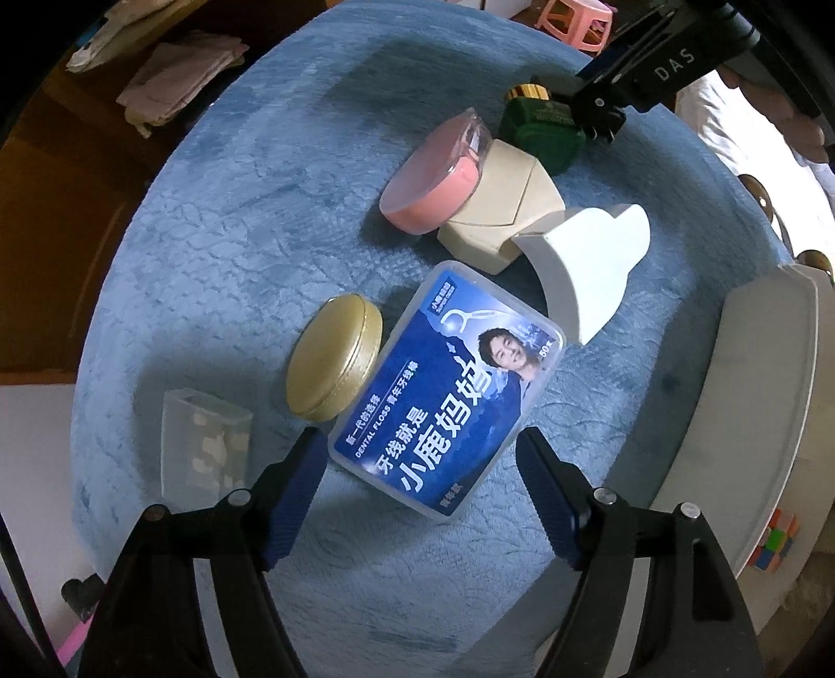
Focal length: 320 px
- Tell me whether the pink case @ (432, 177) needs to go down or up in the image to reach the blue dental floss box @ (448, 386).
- down
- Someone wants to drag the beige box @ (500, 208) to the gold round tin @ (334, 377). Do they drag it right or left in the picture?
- left
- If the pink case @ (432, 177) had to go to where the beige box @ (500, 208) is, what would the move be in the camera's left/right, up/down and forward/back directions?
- 0.028 m right; 0.007 m down; 0.010 m forward
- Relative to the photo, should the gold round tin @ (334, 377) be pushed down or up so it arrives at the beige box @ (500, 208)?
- up
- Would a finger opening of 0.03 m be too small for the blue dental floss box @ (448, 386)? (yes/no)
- yes
